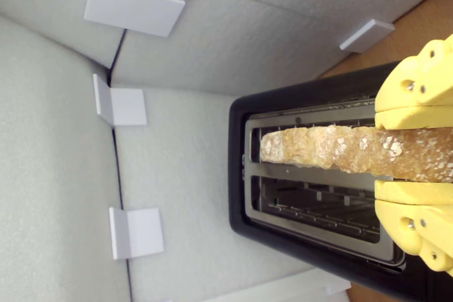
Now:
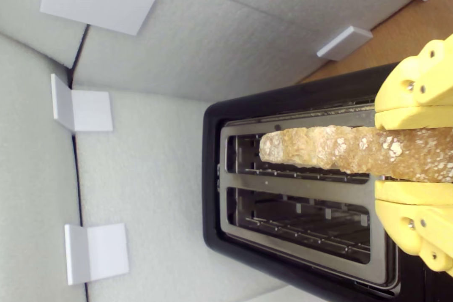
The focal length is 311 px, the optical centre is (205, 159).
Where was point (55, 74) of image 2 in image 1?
[96, 74]
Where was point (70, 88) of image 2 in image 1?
[109, 86]
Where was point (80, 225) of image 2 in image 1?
[121, 209]
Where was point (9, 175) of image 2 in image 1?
[63, 164]
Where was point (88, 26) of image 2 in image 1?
[125, 30]
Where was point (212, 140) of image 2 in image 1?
[237, 132]
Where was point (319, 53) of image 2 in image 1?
[341, 46]
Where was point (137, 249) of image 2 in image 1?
[170, 231]
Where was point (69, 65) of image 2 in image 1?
[109, 66]
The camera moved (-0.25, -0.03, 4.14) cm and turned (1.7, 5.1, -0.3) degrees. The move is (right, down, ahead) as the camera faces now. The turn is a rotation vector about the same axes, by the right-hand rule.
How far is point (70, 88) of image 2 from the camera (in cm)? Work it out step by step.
In image 1: (109, 86)
Lens distortion: small
With the camera's turn undone = (109, 86) rotated by (-1.7, -5.1, 0.3) degrees = (79, 93)
Parallax in x = 79 − 70 = 9 px, too small to triangulate
Depth ≈ 53.4 cm
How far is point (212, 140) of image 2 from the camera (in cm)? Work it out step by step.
In image 1: (237, 132)
Lens distortion: small
With the camera's turn undone = (237, 132) rotated by (-1.7, -5.1, 0.3) degrees = (209, 141)
Parallax in x = 209 − 212 = -3 px, too small to triangulate
Depth ≈ 49.4 cm
